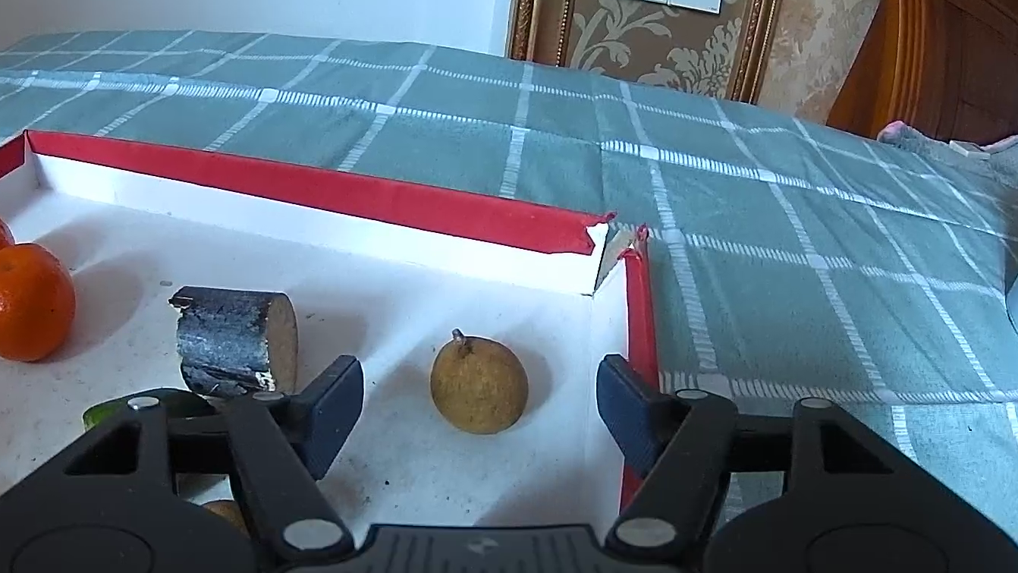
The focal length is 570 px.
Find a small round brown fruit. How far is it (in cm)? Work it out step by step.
Position in the image: (479, 383)
Endpoints: (430, 372), (527, 399)
Apparent size = √((527 - 430)² + (399 - 372)²) = 101 px
Physical size ≈ 3.0 cm
Distance from the camera = focal length × physical size / apparent size = 570 × 3.0 / 101 = 16.9 cm
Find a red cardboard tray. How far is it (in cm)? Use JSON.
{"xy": [350, 193], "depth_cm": 22.7}
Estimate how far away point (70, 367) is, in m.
0.159
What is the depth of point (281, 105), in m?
0.373
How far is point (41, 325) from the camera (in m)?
0.149
